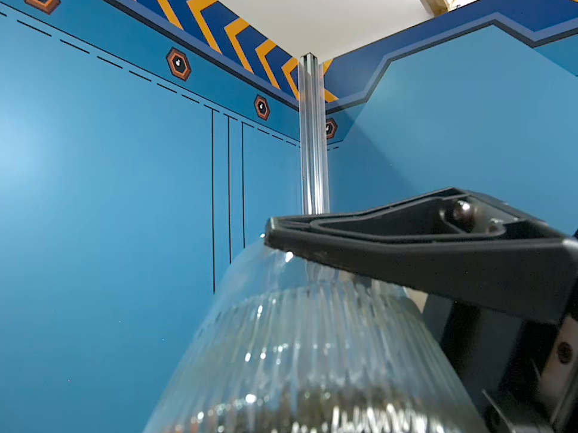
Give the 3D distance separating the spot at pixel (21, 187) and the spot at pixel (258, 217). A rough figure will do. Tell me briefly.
Just about 382 mm.
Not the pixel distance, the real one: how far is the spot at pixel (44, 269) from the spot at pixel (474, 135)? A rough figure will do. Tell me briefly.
Best guess: 674 mm.
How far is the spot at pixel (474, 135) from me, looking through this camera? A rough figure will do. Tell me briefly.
It's about 701 mm away.
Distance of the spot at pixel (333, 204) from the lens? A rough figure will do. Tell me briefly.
Approximately 867 mm.
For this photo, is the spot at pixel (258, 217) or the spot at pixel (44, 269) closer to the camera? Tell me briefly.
Closer: the spot at pixel (44, 269)
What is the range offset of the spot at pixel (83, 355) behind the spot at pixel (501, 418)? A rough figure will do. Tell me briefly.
366 mm behind.
